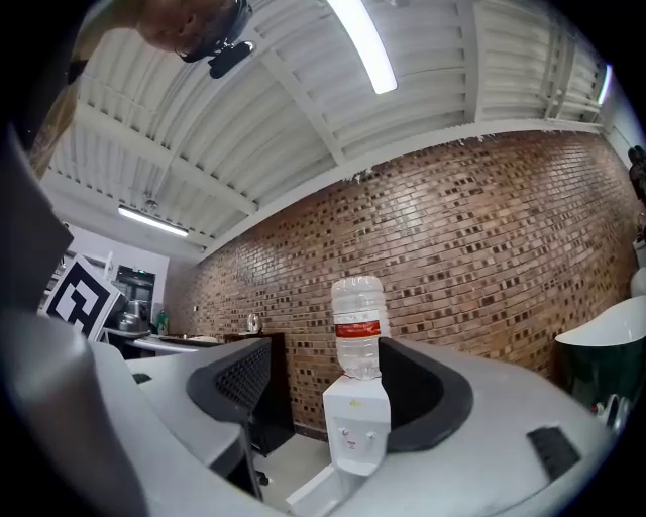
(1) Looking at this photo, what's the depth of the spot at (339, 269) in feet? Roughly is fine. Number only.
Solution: 4
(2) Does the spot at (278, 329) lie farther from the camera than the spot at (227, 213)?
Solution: No.
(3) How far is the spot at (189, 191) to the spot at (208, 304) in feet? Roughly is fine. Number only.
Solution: 6
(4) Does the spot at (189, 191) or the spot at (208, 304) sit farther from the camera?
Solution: spot at (208, 304)
